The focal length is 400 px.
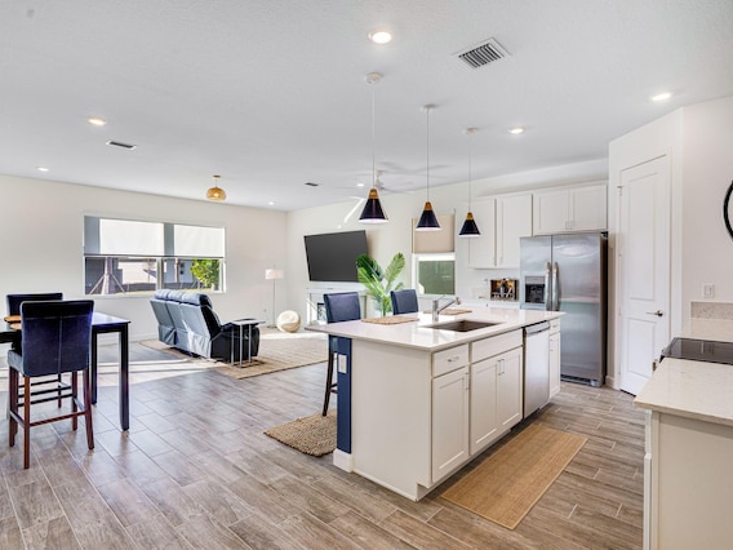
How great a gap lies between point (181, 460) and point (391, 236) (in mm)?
5618

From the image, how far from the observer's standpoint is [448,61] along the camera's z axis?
2.77 m

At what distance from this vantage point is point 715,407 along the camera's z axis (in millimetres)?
1281

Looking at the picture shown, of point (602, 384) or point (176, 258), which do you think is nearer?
point (602, 384)

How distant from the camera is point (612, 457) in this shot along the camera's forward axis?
2916 mm

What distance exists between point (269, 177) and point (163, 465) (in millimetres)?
4490

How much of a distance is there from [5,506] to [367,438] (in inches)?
82.8

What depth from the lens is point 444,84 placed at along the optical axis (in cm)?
313

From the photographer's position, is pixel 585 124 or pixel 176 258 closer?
pixel 585 124

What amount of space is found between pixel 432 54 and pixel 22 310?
10.7 ft

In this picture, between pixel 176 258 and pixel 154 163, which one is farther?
pixel 176 258

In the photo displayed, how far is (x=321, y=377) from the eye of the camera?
5032 millimetres

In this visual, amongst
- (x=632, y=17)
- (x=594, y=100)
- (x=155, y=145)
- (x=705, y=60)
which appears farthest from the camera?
(x=155, y=145)

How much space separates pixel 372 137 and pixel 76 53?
8.69ft

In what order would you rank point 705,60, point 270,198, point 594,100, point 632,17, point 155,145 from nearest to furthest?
point 632,17 → point 705,60 → point 594,100 → point 155,145 → point 270,198

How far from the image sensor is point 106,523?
83.9 inches

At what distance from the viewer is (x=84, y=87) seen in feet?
10.2

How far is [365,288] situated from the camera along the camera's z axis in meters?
7.98

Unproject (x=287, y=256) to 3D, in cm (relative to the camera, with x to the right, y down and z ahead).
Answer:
(-197, -47, 994)

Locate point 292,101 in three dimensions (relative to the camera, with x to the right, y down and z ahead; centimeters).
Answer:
(-63, -148, 343)

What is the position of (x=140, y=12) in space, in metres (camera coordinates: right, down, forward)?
(-1.25, -1.45, 2.21)

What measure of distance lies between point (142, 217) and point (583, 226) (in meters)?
7.32

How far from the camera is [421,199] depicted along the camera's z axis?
7268 mm
